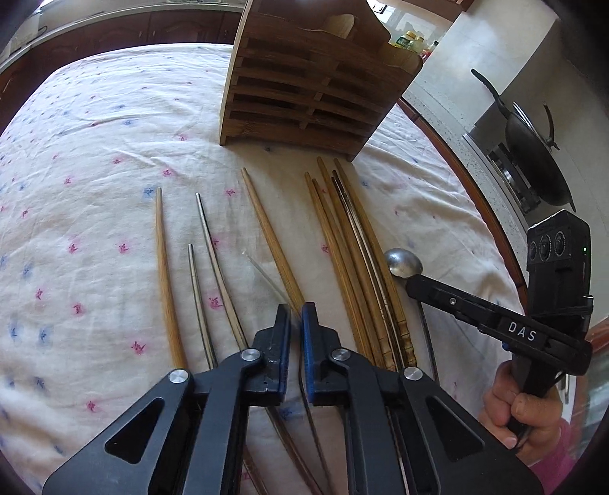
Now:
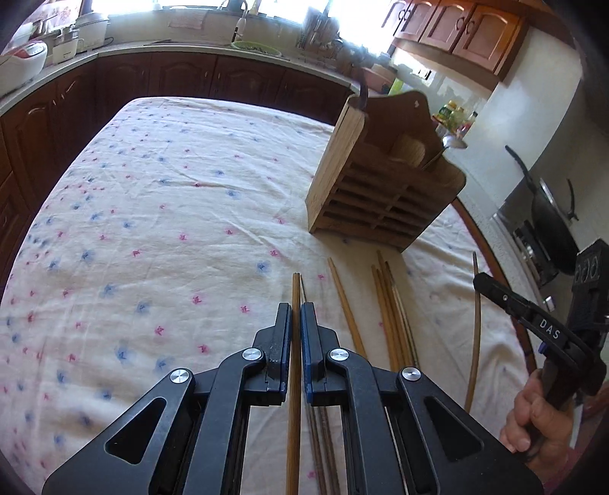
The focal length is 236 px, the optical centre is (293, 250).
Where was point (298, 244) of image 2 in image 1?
[202, 158]
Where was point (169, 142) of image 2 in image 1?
[77, 96]
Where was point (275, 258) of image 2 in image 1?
[168, 178]
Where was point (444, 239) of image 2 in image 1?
[407, 152]
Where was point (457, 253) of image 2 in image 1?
[425, 168]
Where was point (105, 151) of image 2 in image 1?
[18, 126]
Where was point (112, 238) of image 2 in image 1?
[9, 205]
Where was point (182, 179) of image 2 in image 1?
[81, 124]
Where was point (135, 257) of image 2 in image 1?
[24, 217]
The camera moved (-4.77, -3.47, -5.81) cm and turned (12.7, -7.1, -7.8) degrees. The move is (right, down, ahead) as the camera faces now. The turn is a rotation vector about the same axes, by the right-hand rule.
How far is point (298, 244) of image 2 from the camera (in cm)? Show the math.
Same point in image 1: (202, 158)
Lens distortion: too large to triangulate
Depth by eye ≈ 24.2 cm
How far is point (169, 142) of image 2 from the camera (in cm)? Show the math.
Same point in image 1: (77, 96)
Lens distortion: too large to triangulate
Depth by eye ≈ 28.0 cm
